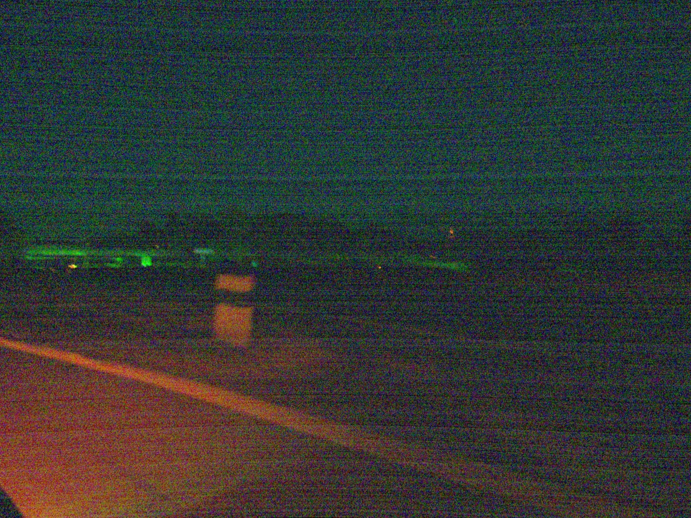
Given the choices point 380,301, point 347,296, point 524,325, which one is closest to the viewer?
point 524,325

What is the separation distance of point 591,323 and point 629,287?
5007 millimetres

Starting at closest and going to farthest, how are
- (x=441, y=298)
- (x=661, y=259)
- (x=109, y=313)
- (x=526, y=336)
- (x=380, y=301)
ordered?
1. (x=526, y=336)
2. (x=109, y=313)
3. (x=380, y=301)
4. (x=441, y=298)
5. (x=661, y=259)

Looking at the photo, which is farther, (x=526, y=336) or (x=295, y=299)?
(x=295, y=299)

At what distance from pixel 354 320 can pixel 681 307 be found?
341 inches

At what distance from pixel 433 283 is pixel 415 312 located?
27.3 feet

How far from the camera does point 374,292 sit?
18.5 metres

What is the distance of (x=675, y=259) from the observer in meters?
71.2

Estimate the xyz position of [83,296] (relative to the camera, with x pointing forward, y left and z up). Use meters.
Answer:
(18.12, 11.47, -1.61)

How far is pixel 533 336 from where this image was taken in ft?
25.7

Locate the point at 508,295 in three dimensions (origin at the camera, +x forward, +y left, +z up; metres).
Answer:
(15.71, -5.73, -1.25)

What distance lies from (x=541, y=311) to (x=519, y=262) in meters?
74.9

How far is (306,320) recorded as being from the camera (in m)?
9.88

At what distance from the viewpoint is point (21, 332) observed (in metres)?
7.71

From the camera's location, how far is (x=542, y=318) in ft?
32.1

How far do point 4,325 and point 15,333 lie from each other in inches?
48.6

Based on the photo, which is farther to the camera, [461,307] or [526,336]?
[461,307]

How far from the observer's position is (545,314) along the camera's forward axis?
34.3 feet

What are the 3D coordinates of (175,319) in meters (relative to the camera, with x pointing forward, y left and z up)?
(9.31, 3.77, -1.31)

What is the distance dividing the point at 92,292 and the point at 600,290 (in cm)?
2150

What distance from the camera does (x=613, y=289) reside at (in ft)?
45.8

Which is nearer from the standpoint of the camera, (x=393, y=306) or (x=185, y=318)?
(x=185, y=318)

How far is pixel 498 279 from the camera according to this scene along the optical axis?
1646cm
